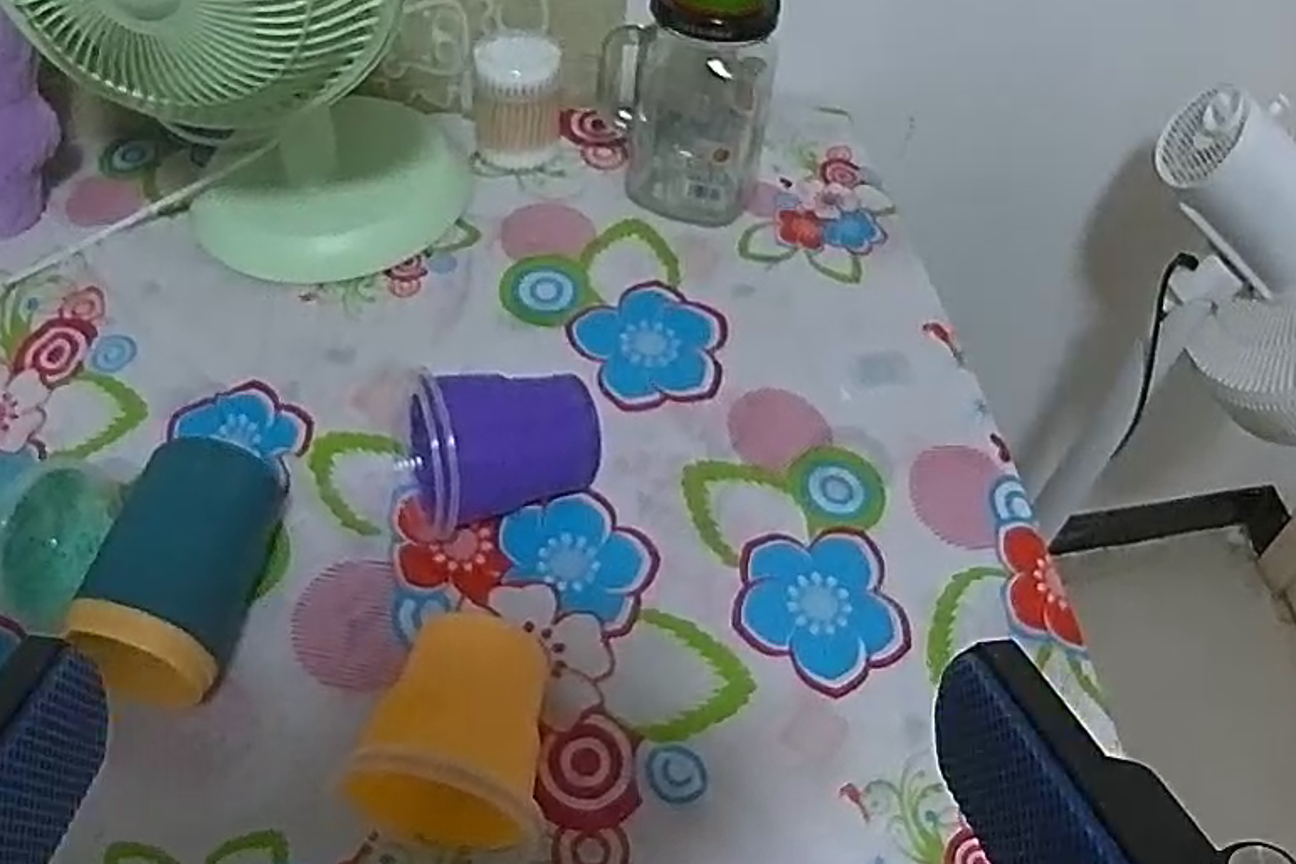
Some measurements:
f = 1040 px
[request] Should the orange cup near [446, 752] be moved right or left so that it lands in the horizontal middle of the photo?
[reply] right
[request] In the camera's frame, what displacement brings the purple cup near [493, 449] to where the orange cup near [446, 752] is? Give left/right, up/down and forward/back. In centimetres, please.
[reply] left 1.3cm, down 9.1cm, back 10.7cm
[request] Would the robot find the orange cup near [446, 752] too wide for its fingers, which open to 4cm? Reply YES or NO.
[reply] YES
